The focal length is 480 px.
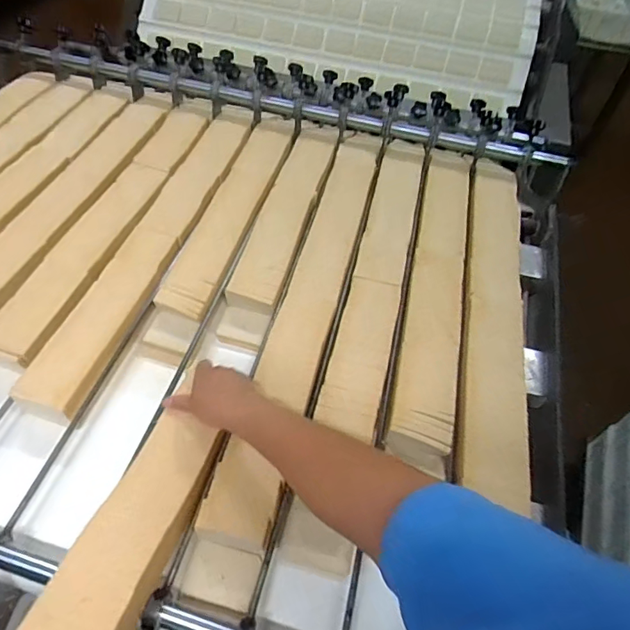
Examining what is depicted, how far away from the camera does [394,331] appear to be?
0.68 meters

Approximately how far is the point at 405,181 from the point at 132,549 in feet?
2.35

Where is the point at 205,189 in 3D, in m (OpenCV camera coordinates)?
(-0.194, -0.221, 0.846)

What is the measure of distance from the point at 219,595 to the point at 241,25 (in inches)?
56.03

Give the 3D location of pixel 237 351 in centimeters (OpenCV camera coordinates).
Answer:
(-11.2, 5.3, 69.8)

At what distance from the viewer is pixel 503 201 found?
2.769 feet

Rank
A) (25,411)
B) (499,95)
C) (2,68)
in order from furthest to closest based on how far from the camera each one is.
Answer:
(499,95)
(2,68)
(25,411)

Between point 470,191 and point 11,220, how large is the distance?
2.587 feet

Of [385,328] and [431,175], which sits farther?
[431,175]

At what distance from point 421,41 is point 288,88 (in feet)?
1.40

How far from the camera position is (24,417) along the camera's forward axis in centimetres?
62.9

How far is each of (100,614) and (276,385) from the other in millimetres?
295

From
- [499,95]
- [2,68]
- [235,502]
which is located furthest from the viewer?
[499,95]

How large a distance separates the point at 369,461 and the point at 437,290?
375 millimetres

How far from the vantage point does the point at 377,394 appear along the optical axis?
0.62m

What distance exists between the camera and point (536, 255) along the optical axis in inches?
33.77

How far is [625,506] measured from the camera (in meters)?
1.33

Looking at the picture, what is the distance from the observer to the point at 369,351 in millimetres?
655

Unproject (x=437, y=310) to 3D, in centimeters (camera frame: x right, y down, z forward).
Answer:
(17.7, -0.7, 69.2)

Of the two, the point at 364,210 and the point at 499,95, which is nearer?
the point at 364,210

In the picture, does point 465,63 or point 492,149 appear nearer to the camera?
point 492,149

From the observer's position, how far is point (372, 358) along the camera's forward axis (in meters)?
0.65

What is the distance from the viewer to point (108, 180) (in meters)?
0.84
